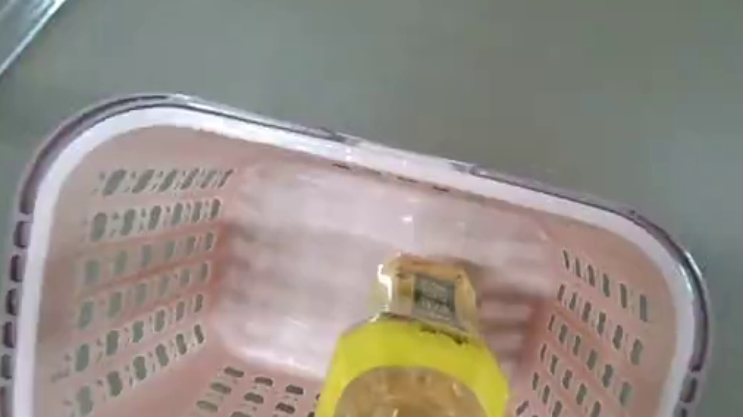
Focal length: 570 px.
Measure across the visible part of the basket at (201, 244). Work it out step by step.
Actual size ≈ 29.8 cm
Edges: (5, 310), (705, 310)
Size in pixels = 705 - 5 = 700 px
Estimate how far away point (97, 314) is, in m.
0.280
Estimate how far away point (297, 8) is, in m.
0.381
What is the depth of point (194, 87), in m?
0.389
